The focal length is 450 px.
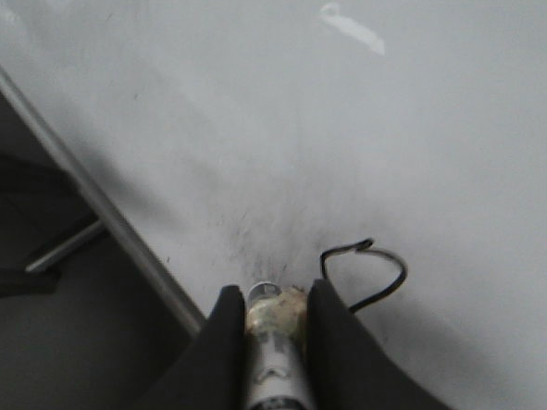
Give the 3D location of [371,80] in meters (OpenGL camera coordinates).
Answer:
(0.044, 0.056, -0.203)

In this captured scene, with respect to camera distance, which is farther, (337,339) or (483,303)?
(483,303)

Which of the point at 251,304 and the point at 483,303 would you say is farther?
the point at 483,303

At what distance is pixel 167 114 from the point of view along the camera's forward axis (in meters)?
0.297

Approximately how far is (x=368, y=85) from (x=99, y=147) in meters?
0.236

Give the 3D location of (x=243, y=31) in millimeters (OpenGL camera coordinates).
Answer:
(-16, 95, -245)

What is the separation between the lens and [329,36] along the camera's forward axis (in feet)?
0.700

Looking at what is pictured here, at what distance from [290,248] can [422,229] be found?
0.245 feet

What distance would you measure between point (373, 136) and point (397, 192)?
28 millimetres

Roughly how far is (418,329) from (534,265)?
0.057m

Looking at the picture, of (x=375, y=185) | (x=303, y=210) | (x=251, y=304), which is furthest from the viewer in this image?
(x=303, y=210)

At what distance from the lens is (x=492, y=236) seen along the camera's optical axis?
0.594 ft

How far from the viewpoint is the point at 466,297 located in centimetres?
19.1

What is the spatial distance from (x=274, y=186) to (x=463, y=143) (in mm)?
100

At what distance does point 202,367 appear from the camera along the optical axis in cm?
7.6

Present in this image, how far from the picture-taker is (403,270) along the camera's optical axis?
0.207 meters

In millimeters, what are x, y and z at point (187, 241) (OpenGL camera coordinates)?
(-57, -24, -301)

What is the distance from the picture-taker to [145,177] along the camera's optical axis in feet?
1.054

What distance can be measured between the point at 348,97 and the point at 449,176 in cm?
5.9

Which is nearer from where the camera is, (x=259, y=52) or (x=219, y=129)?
(x=259, y=52)

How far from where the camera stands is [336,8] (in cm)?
20.9

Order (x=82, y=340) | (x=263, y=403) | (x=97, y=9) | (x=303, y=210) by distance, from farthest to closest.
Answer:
(x=82, y=340) > (x=97, y=9) > (x=303, y=210) > (x=263, y=403)

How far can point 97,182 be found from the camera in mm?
365
